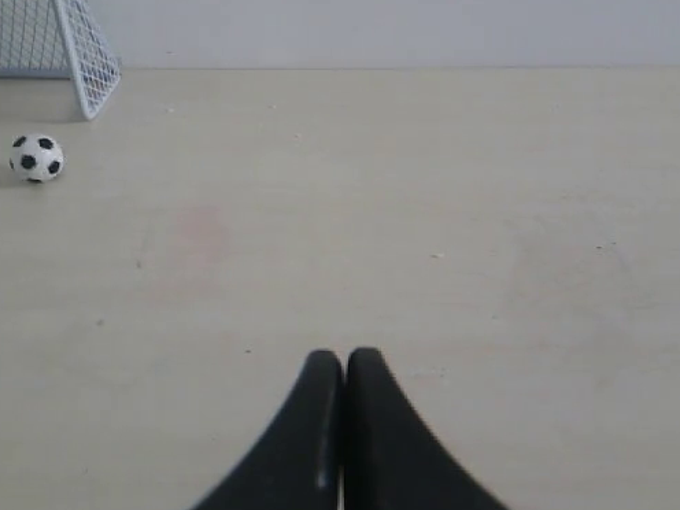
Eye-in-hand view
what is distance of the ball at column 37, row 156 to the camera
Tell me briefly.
48.4cm or so.

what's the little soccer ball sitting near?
a small goal with a net

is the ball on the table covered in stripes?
no, it has dark patches, like a soccer ball

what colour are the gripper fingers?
black

